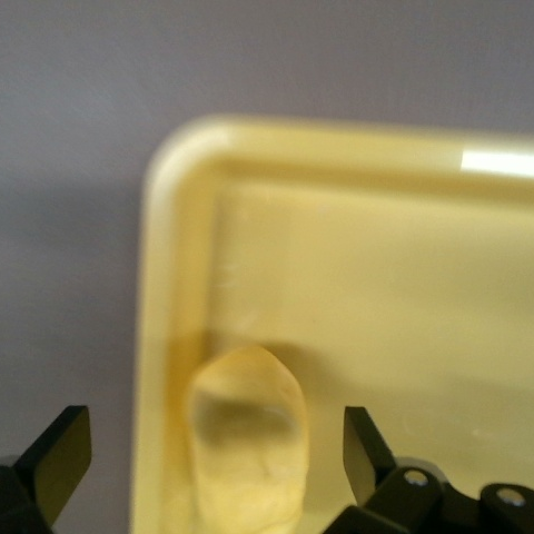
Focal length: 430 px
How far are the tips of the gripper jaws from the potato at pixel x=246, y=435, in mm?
41 mm

